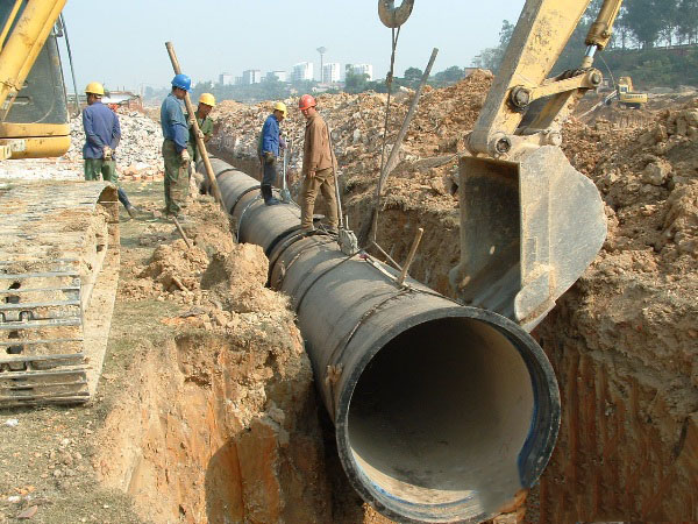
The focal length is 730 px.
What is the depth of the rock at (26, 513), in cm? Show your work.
Endpoints: (18, 519), (38, 506)
Actual size ≈ 10.7 cm
Size in the image = √((38 − 18)² + (519 − 506)²) = 24 px
Depth = focal length × actual size / size in the image = 730 × 10.7 / 24 = 325.5 cm
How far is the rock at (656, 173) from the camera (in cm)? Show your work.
Endpoints: (642, 172), (670, 172)
Actual size ≈ 29.4 cm
Size in the image = 670 − 642 = 28 px
Depth = focal length × actual size / size in the image = 730 × 29.4 / 28 = 766.5 cm
